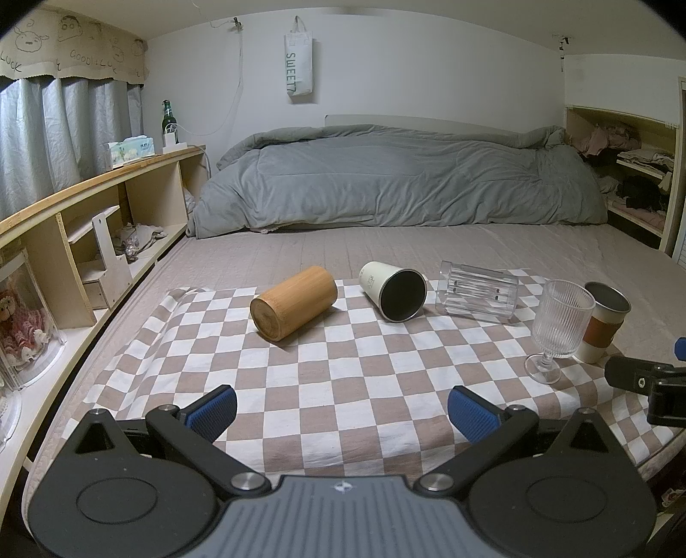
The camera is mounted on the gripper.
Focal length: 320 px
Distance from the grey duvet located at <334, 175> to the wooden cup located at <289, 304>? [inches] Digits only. 32.0
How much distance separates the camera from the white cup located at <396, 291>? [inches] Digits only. 18.8
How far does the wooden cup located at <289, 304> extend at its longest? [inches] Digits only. 5.3
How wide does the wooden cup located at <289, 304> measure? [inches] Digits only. 2.6
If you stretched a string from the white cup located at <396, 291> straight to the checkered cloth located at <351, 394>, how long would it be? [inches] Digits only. 7.3
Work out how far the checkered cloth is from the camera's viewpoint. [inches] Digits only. 14.4
